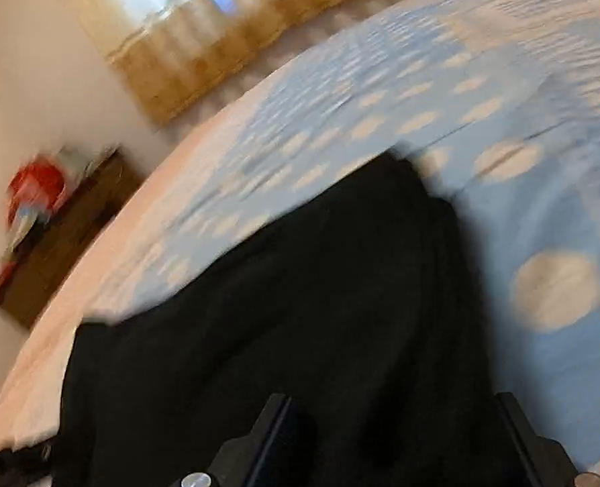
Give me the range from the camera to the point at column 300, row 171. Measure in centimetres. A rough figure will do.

The point at column 300, row 171 sits about 33cm away.

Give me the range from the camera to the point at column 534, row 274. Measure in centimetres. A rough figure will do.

The point at column 534, row 274 sits about 12cm away.

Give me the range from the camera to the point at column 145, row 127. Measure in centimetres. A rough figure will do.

The point at column 145, row 127 sits about 245cm away.

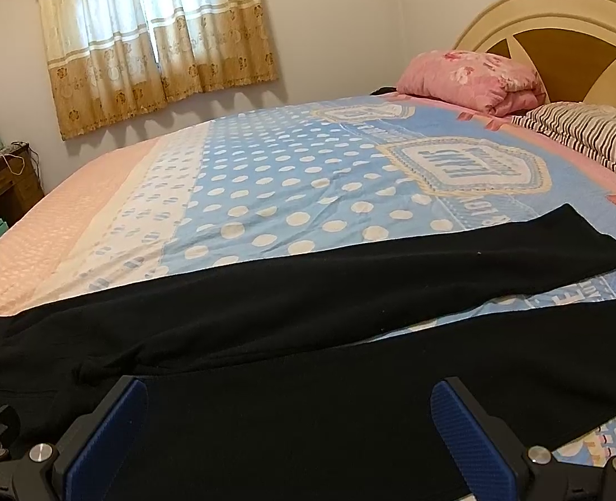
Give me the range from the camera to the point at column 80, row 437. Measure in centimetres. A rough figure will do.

The point at column 80, row 437 sits about 7cm away.

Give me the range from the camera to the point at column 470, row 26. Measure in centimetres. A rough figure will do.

The point at column 470, row 26 sits about 131cm away.

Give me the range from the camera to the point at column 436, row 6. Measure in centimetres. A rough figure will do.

The point at column 436, row 6 sits about 154cm away.

